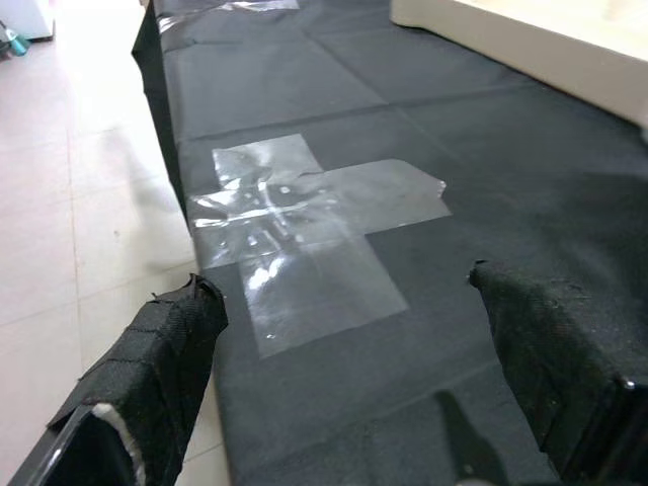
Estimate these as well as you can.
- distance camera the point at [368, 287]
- 7.6 in.
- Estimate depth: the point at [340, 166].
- 10.8 in.
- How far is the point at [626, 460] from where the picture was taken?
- 2.4 in.
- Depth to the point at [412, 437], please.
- 5.6 in.
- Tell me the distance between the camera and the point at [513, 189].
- 9.6 in.
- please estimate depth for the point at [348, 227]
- 8.9 in.
